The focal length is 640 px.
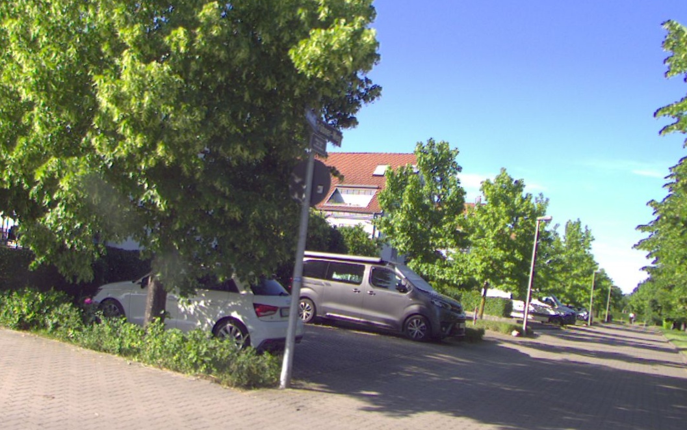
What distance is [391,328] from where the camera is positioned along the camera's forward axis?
16811 mm

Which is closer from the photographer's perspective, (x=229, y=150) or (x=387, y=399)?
(x=229, y=150)

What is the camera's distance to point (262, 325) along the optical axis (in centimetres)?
975

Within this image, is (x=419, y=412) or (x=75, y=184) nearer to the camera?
(x=75, y=184)

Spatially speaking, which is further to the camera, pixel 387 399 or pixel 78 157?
pixel 387 399

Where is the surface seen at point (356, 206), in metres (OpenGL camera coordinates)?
(0.90, 0.60, -53.74)

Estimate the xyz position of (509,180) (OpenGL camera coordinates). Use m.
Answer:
(7.11, 1.38, -29.70)

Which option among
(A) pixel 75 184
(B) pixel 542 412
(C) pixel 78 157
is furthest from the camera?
(B) pixel 542 412

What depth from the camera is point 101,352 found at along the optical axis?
27.8 ft

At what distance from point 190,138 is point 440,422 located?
424cm

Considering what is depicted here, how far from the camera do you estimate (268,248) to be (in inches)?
349

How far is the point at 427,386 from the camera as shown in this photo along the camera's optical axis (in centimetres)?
988

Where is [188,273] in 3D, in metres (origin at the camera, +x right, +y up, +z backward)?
(-2.14, -0.77, -8.67)

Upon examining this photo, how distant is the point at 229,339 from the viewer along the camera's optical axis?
8391 mm

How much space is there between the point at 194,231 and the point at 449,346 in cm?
971

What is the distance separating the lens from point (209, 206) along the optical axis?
786cm

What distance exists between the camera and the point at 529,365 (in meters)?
15.3

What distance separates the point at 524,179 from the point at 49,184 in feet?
81.5

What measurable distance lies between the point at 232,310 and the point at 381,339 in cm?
677

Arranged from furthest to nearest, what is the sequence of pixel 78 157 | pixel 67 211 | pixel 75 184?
pixel 67 211, pixel 78 157, pixel 75 184

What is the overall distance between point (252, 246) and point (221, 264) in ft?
1.56

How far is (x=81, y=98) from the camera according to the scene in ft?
24.5

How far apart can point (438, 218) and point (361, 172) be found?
37188 mm
